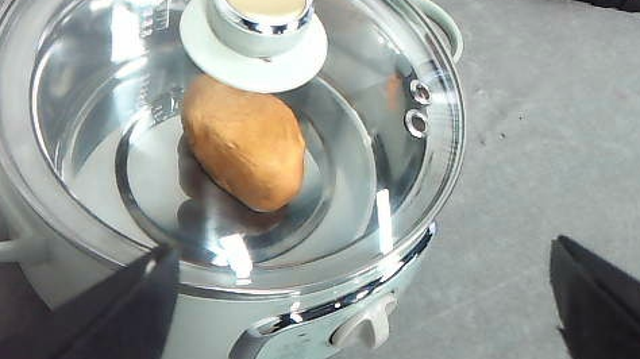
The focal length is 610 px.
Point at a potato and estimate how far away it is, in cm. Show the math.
Position in the image: (243, 135)
Edge pixels: (184, 129), (303, 164)
Size in pixels = sqrt((303 - 184)^2 + (164 - 129)^2) = 124 px
Real size: about 7.2 cm
Distance = focal length * real size / size in pixels = 610 * 7.2 / 124 = 35.4 cm
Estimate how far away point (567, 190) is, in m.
0.526
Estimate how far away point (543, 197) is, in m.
0.514
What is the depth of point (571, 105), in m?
0.592
